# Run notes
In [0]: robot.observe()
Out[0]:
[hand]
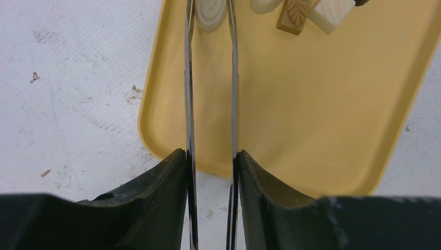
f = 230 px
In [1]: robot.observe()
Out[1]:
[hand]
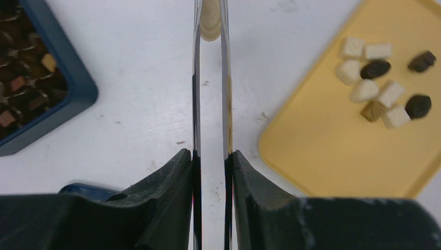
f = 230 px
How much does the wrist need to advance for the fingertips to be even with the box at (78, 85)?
That'd be 13.6 cm.
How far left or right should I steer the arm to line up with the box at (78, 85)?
Maybe 17.5 cm left.
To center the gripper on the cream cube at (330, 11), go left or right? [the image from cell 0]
Going by the photo, right.
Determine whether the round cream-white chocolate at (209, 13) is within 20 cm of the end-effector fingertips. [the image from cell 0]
yes
